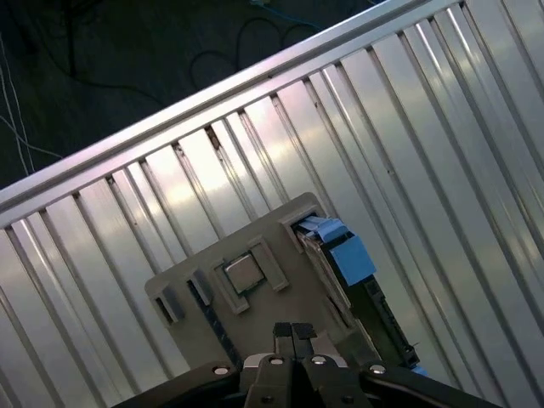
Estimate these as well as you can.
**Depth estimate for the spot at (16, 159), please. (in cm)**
Around 117.9 cm.

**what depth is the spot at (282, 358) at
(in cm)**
Around 11.6 cm.

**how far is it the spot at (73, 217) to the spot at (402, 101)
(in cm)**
Around 38.3 cm.

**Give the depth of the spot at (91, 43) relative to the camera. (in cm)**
Around 116.9 cm.

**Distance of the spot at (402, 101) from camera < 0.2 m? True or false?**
False.

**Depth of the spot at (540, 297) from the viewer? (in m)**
Around 0.380 m.

